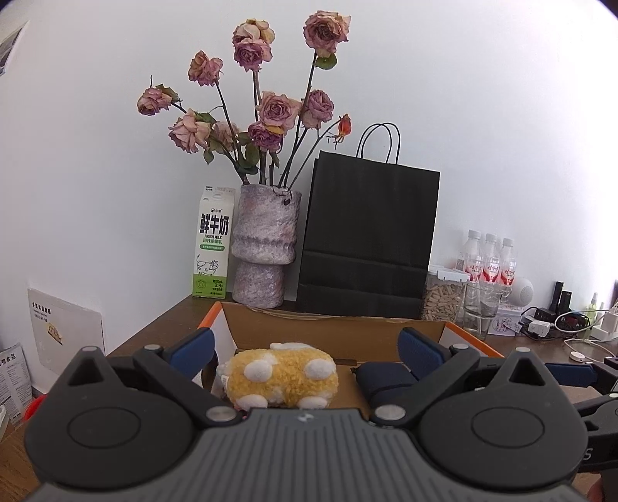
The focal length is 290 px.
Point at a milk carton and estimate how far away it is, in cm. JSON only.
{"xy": [209, 265], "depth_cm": 57.1}
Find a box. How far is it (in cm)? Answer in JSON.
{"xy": [352, 340], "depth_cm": 37.6}
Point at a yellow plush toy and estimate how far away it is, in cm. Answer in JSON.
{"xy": [290, 375], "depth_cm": 22.6}
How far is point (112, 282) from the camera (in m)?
0.681
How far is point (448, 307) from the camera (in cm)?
56.8
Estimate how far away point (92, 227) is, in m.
0.662
